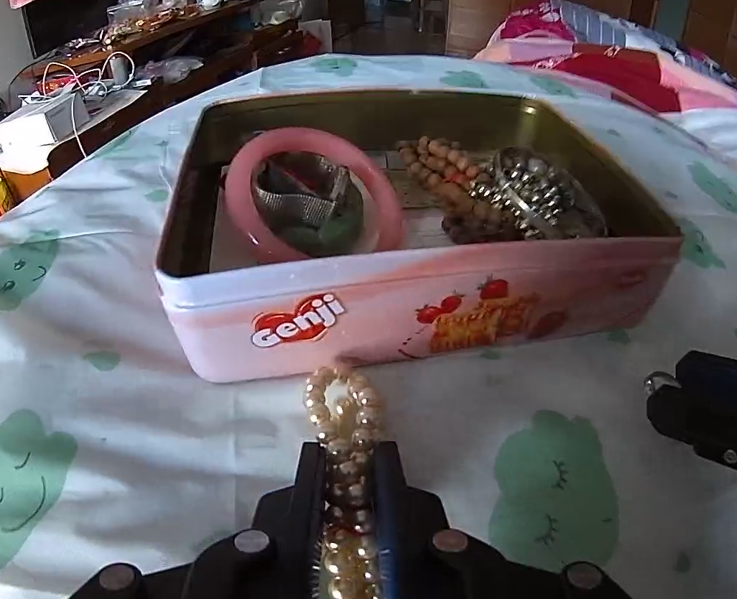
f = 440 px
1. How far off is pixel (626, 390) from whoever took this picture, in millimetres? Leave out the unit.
145
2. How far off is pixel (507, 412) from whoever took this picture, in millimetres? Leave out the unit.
138
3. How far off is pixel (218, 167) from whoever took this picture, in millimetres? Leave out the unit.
227
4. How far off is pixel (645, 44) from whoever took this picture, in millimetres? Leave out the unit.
895
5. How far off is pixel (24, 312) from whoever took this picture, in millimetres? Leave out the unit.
144
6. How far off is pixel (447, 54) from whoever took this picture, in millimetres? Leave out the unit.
2734
